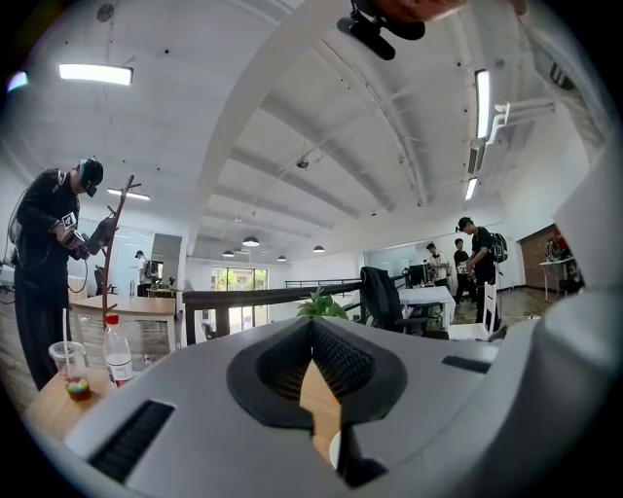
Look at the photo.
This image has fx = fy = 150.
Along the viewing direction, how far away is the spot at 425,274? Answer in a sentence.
Seen from the camera, the spot at 425,274 lies at a depth of 10.0 feet.
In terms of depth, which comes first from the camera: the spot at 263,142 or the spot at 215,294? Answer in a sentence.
Of the spot at 215,294 and the spot at 263,142, the one nearer the lens is the spot at 215,294.
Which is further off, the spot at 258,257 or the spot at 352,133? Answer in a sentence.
Ranking the spot at 258,257 and the spot at 352,133 by depth, the farther comes out as the spot at 258,257.
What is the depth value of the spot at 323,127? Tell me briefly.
The depth of the spot at 323,127 is 7.5 feet.
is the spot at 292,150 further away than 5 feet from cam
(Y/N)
Y.
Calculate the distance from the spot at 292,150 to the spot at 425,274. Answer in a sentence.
The spot at 292,150 and the spot at 425,274 are 14.0 feet apart.
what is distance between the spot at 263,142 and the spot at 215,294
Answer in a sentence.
Going straight from the spot at 263,142 to the spot at 215,294 covers 10.4 feet.
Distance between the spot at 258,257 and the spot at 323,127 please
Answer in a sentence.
A string stretched from the spot at 258,257 to the spot at 323,127 would measure 19.4 feet.
